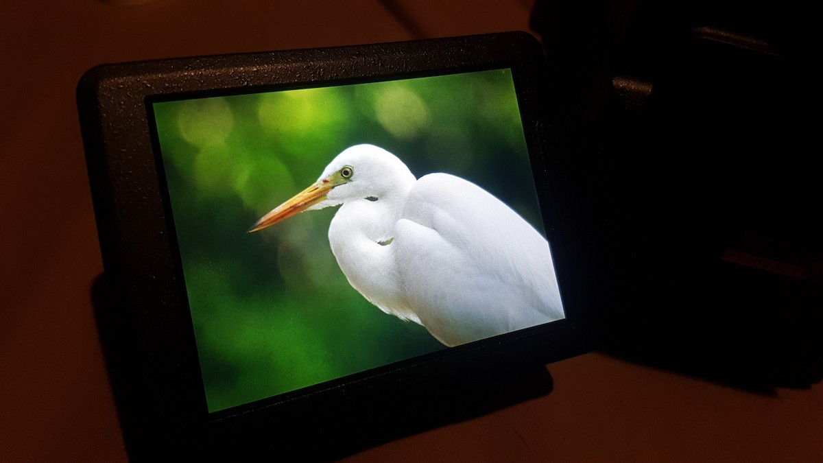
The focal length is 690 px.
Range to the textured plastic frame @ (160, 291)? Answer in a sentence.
It's roughly 10.2 centimetres from the lens.
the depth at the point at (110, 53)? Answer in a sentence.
It's roughly 14.6 centimetres from the lens.
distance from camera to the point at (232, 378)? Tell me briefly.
10.5 centimetres, roughly.
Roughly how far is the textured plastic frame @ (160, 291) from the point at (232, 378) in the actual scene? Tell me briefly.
Looks like 1.7 centimetres.
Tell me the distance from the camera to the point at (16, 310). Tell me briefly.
12.2 centimetres, roughly.
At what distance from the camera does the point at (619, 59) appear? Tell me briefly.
12.3 centimetres.
